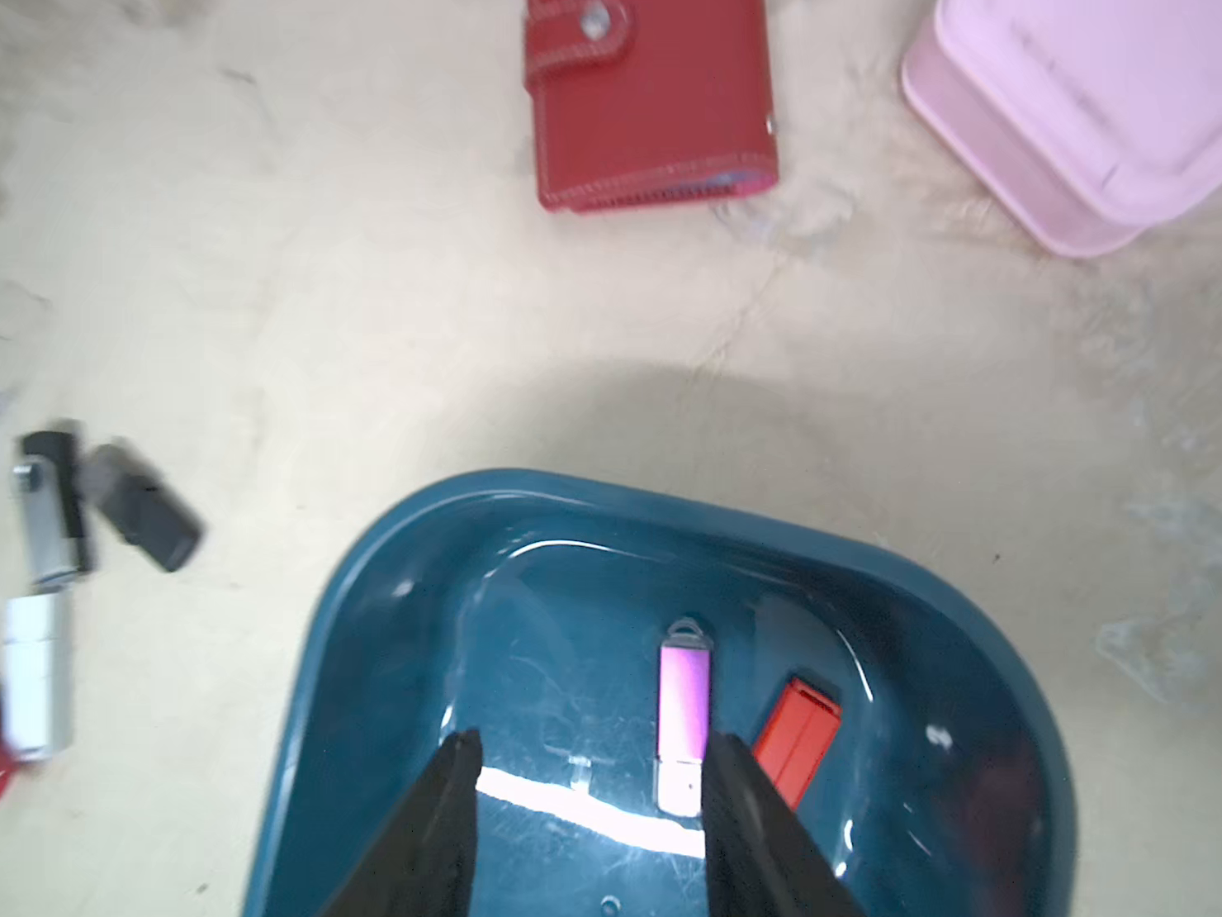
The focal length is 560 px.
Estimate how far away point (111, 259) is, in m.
0.230
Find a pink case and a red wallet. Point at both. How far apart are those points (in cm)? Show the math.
Pink case: at (1104, 81), depth ≈ 15.1 cm
Red wallet: at (646, 64), depth ≈ 18.4 cm
Offset across the image ≈ 12.4 cm
Depth offset = 18.4 − 15.1 = 3.3 cm
Total distance = √(offset across the image² + depth offset²) = √(12.4² + 3.3²) = 12.8 cm
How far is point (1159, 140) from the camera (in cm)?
14.8
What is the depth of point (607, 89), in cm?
18.5
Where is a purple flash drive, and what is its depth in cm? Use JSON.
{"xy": [685, 649], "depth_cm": 17.5}
